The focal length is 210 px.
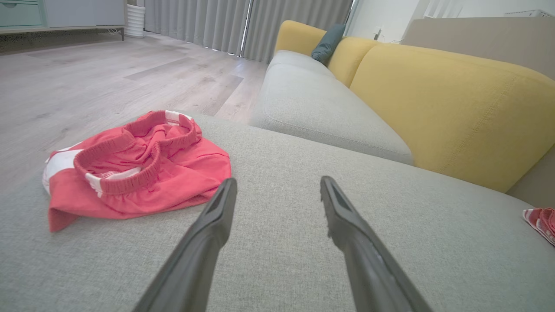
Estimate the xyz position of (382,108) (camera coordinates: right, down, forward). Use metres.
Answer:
(0.525, -0.286, 1.054)

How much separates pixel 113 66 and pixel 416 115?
6.898 feet

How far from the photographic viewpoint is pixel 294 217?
10.15 inches

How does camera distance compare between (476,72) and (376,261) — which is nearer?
(376,261)

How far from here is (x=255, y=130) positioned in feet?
1.534

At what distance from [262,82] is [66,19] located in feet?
5.851

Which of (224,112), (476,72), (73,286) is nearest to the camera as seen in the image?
(73,286)

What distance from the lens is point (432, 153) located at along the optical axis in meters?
0.696

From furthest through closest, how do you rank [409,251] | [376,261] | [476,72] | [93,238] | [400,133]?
[400,133], [476,72], [409,251], [93,238], [376,261]

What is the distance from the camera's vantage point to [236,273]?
0.192 m

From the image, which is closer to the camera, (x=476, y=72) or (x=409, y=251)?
(x=409, y=251)

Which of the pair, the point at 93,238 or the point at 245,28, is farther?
the point at 245,28

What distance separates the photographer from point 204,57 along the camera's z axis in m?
2.664

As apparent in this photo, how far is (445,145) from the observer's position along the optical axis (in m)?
0.659

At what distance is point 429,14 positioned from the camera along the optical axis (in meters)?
1.447

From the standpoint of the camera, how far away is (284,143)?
16.92 inches

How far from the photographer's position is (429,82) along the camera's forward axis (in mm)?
786

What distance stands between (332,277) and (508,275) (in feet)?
0.862

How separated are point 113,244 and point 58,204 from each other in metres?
0.058

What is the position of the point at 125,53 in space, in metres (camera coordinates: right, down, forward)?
(-1.476, -1.086, 1.984)

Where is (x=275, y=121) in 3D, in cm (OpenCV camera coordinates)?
(-0.5, -13.2, 64.3)

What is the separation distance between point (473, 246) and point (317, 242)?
244mm

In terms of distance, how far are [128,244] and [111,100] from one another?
4.350ft
